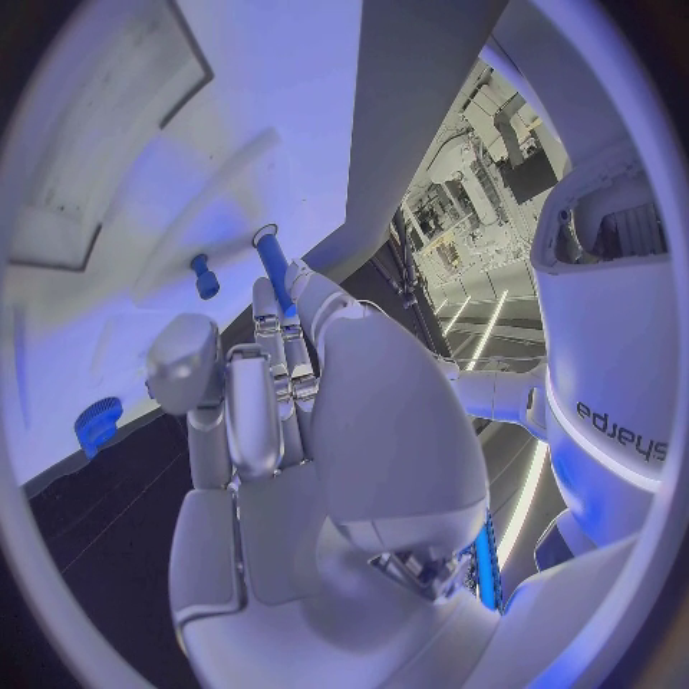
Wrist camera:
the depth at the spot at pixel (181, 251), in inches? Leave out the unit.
3.2
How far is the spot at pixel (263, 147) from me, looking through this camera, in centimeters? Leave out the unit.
7.2
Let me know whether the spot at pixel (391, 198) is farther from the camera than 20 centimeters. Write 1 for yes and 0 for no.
1
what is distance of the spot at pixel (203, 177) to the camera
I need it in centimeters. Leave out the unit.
6.0
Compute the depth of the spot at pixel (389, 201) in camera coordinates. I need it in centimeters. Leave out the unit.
27.4
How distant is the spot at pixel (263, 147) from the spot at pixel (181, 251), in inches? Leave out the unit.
2.5
